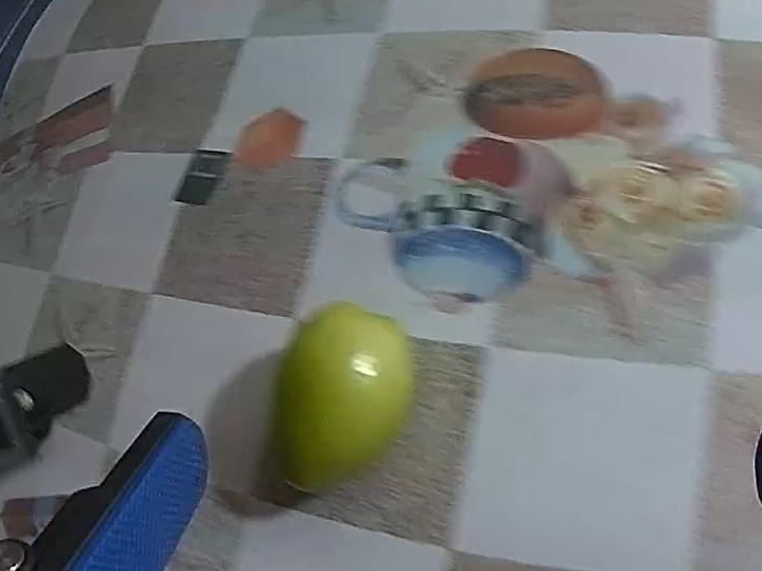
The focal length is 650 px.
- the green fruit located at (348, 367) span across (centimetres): 3.5
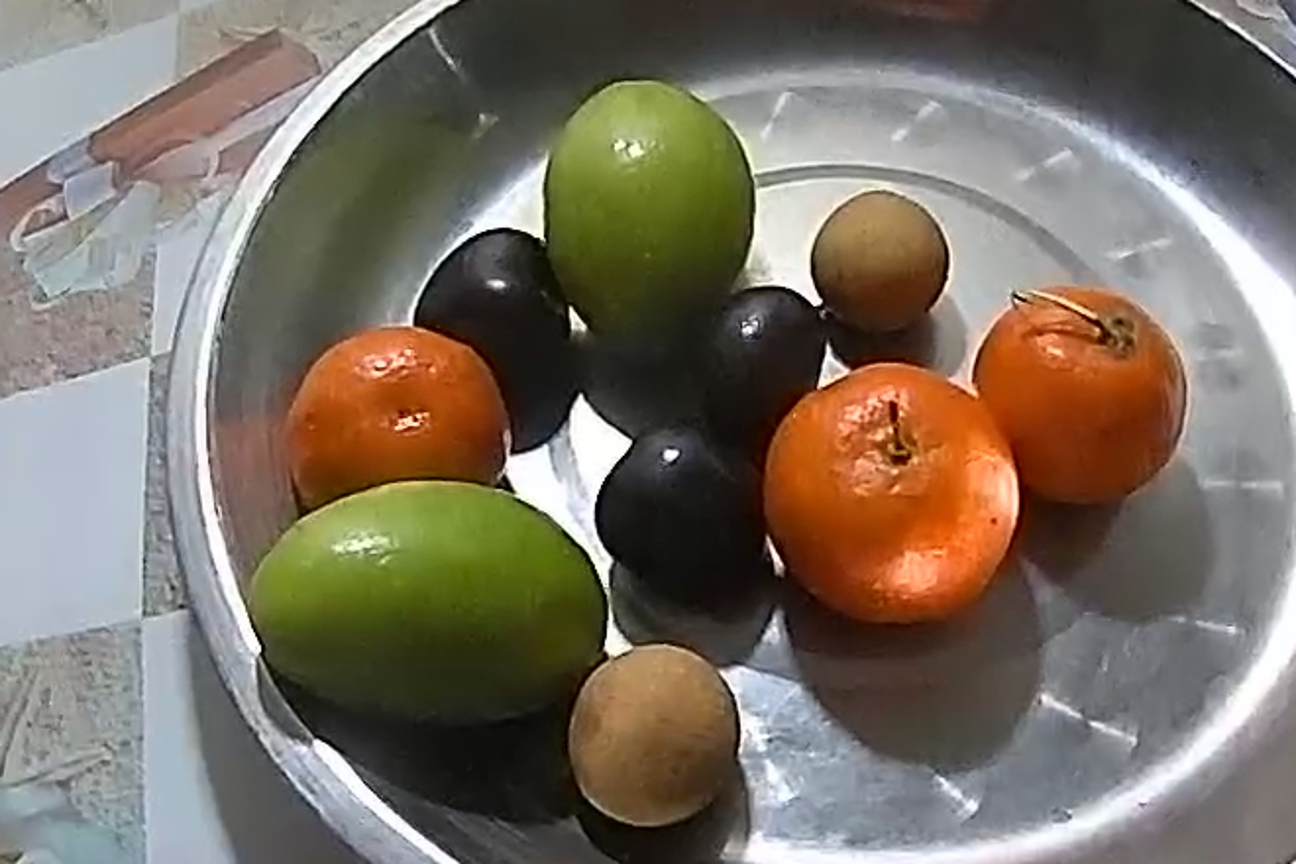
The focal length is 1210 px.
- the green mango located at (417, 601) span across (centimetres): 3.4
